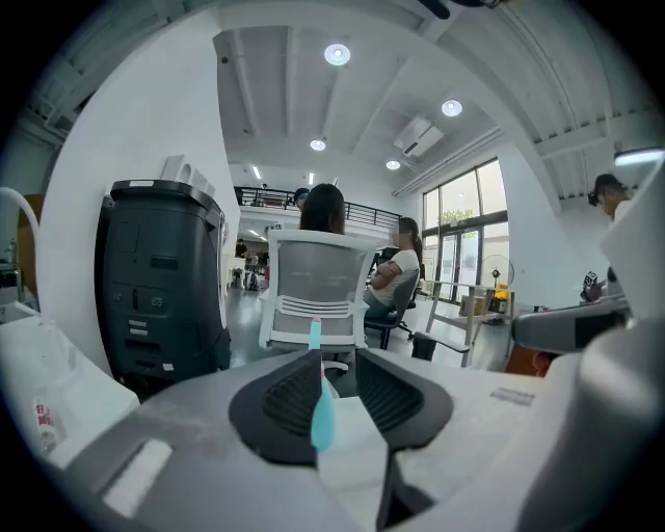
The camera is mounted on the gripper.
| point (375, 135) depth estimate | 3.90 m |
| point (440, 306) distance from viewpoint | 3.79 m |
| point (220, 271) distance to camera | 0.84 m |
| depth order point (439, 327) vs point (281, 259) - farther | Point (439, 327) |
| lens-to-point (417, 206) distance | 5.07 m |
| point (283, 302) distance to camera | 0.66 m |
